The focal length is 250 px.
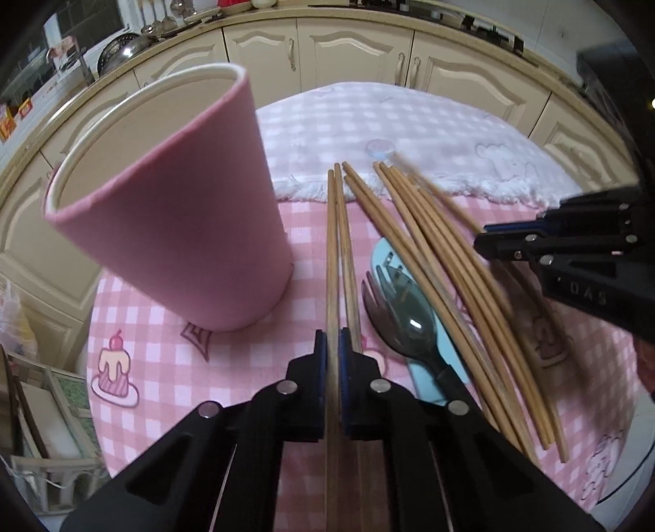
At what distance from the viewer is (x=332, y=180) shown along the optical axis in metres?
0.172

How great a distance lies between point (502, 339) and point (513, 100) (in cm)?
71.4

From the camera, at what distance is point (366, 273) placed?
14.4 cm

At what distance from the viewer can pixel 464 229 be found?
0.524ft

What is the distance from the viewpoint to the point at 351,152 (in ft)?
0.626

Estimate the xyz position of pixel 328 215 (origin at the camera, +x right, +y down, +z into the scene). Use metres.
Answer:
(-0.001, -0.037, 0.159)

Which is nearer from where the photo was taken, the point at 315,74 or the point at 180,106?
the point at 180,106

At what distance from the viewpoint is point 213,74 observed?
2.56 inches

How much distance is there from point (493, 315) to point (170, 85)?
20.5 centimetres

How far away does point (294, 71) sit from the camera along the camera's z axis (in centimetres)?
72.1

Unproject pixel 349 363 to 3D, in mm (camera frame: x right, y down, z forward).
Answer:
(7, 34, 91)

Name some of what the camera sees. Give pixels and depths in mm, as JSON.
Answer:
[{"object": "light blue utensil", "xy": [425, 383], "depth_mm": 113}, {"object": "pink cup", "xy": [175, 212], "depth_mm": 52}]

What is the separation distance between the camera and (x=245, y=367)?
122 millimetres

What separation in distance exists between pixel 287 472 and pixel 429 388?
0.278ft

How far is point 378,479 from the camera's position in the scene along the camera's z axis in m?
0.095

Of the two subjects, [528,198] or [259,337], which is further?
[528,198]

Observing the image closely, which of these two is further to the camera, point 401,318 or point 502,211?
point 502,211

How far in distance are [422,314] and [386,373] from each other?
36 mm
